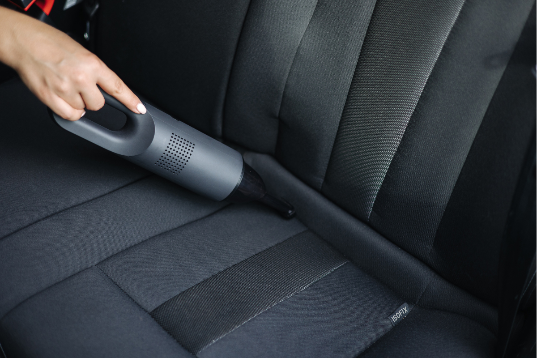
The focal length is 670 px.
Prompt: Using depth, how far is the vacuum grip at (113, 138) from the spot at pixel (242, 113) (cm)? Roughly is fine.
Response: 21 cm

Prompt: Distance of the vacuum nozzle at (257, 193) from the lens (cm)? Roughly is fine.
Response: 93 cm

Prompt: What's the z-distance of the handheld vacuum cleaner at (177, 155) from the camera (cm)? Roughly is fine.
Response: 85 cm

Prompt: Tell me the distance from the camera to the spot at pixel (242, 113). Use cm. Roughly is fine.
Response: 96 cm

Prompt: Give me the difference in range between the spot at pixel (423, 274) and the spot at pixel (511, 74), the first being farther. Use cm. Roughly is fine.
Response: 13 cm

